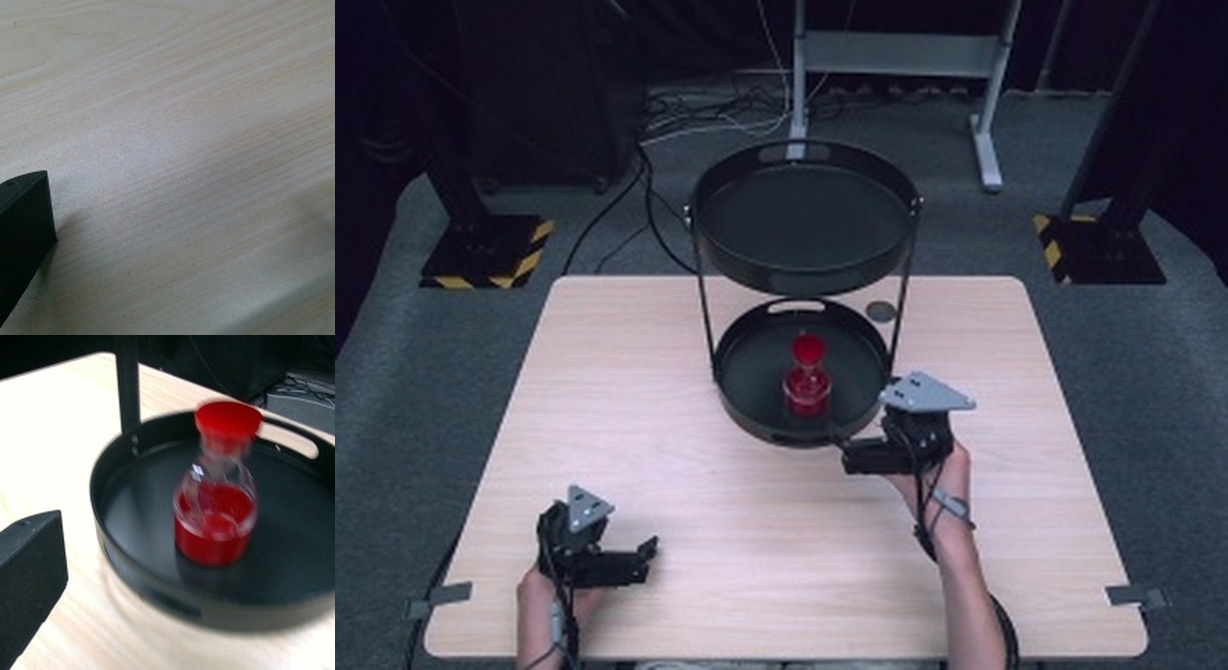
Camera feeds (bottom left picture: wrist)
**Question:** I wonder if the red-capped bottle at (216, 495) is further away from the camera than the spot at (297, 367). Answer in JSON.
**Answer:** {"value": false}

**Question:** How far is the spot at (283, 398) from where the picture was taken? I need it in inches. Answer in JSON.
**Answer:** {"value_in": 74.8}

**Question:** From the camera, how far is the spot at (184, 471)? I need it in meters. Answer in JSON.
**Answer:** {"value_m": 0.344}

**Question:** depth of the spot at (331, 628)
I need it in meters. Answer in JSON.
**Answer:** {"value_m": 0.217}

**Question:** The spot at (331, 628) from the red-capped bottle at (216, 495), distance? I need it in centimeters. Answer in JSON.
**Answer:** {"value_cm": 12.5}

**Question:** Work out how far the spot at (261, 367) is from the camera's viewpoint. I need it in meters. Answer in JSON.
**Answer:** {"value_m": 1.691}

